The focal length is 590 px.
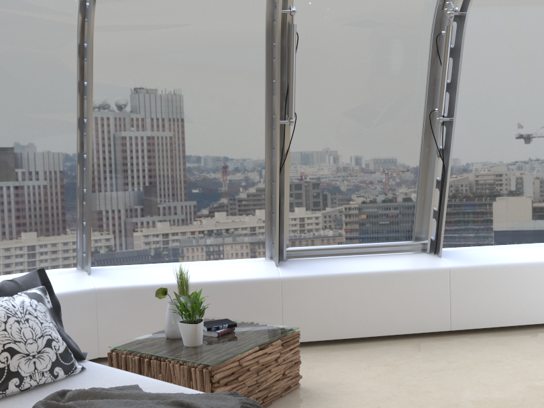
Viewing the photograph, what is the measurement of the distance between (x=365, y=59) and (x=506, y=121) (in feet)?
4.95

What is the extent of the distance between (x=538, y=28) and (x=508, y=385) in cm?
318

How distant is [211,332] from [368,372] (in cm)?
127

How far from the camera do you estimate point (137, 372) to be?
3721 millimetres

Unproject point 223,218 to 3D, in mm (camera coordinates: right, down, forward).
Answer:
(-446, 132, 5441)

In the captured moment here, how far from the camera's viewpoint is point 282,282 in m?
5.12

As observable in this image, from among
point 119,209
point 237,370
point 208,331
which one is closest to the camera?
point 237,370

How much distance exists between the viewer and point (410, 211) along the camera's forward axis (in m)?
5.68

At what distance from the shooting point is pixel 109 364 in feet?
12.7

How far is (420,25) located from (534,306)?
2767 millimetres

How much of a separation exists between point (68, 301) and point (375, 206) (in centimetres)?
284

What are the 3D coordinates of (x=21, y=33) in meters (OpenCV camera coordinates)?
(-1.87, -1.27, 4.51)

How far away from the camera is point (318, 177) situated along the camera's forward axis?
545cm

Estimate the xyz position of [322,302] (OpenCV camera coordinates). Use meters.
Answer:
(0.44, 0.86, 5.17)

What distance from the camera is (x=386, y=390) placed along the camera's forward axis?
405cm

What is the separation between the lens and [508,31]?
5.26m

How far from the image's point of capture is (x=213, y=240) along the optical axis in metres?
5.49

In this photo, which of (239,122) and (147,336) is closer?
(147,336)

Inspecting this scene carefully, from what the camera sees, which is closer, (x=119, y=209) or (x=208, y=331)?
(x=208, y=331)

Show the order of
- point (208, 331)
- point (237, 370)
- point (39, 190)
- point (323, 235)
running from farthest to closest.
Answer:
point (323, 235) → point (39, 190) → point (208, 331) → point (237, 370)

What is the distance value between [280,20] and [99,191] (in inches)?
83.4

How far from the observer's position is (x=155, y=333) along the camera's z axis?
13.6 feet

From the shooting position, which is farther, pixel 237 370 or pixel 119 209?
pixel 119 209
